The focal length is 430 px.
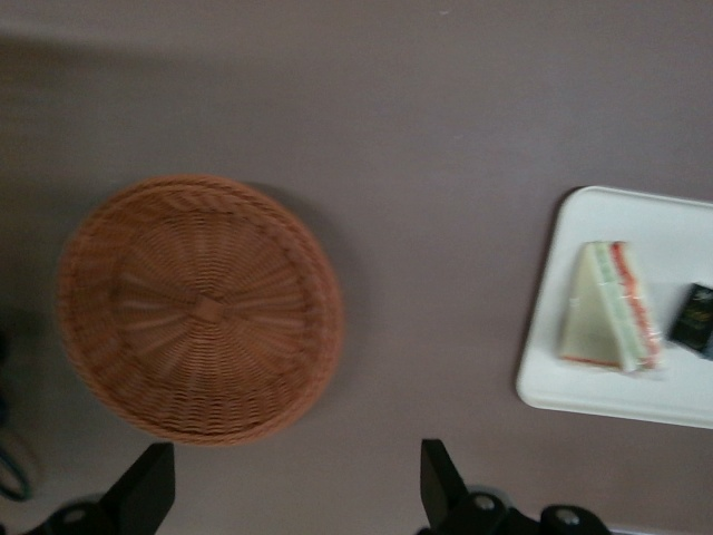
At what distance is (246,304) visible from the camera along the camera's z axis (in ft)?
1.58

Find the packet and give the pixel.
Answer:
(696, 318)

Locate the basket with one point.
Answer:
(201, 307)

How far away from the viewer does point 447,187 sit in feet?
1.52

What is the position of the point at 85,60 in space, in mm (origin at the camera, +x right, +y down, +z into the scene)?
(-276, -214, 432)

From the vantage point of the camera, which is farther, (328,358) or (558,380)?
(558,380)

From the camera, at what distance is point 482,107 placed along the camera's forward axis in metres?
0.45

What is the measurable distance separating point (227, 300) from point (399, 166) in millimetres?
238

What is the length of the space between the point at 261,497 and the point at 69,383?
0.27m

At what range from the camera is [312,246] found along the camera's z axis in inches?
16.43

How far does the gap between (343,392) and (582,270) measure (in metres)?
0.31

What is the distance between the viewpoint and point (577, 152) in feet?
1.49

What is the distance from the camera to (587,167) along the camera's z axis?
45.9 centimetres

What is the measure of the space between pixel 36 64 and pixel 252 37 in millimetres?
219

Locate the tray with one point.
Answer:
[579, 390]

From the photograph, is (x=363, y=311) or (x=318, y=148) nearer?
(x=318, y=148)

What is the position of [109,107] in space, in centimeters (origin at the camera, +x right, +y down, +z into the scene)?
(-25.7, -17.1, 44.2)

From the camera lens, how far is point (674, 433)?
533mm

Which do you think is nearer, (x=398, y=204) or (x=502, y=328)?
(x=398, y=204)

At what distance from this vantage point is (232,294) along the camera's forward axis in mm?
477

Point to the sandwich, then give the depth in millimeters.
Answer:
(609, 307), 426 millimeters
